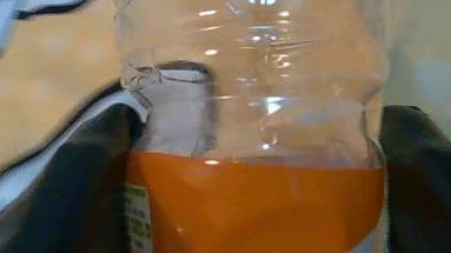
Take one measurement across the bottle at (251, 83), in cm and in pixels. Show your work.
Real size ≈ 5.2 cm
Edges: (121, 83), (384, 83)
Size in pixels = 384 − 121 = 263 px
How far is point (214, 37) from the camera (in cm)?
8.4
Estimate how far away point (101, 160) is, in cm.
7.5
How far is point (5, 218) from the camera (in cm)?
6.5
